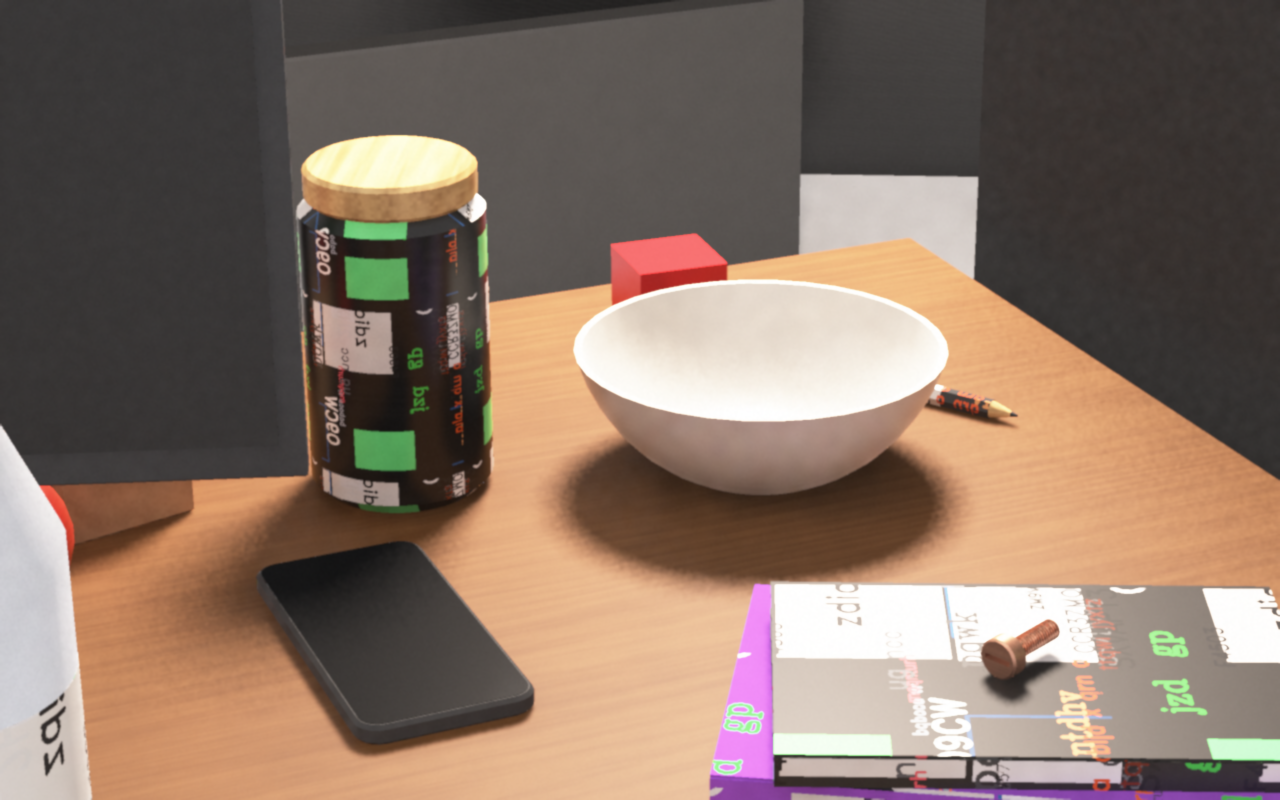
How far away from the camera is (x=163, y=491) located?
114.3 cm

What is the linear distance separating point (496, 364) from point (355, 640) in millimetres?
293

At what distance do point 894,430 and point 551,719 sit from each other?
8.94 inches

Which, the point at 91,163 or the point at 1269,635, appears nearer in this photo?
the point at 91,163

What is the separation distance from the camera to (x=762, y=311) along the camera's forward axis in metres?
1.25

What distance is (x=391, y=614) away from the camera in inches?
41.41

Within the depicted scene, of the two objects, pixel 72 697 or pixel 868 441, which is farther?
pixel 868 441

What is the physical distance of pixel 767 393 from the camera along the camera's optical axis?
4.072 ft

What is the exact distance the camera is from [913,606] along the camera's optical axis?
3.295 ft

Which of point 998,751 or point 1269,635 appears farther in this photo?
point 1269,635

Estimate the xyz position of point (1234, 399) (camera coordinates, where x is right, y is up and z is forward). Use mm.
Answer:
(277, 0, 1284)

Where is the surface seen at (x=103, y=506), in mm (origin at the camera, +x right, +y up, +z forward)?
(-220, -44, 1128)

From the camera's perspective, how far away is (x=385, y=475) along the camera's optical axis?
1140 millimetres

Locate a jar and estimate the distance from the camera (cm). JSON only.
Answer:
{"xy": [396, 323], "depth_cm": 111.4}

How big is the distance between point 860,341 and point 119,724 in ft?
1.31

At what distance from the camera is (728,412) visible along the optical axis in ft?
4.05

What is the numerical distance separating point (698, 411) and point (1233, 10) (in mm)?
300

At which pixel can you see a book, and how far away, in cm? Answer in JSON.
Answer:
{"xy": [1045, 724], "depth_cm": 92.5}

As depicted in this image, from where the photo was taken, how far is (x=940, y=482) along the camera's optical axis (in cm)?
117.8
